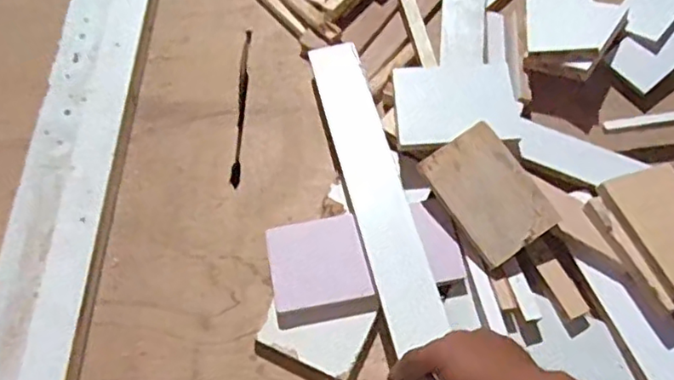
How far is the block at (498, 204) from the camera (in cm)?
70.5
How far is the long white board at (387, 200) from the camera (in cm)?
72.6
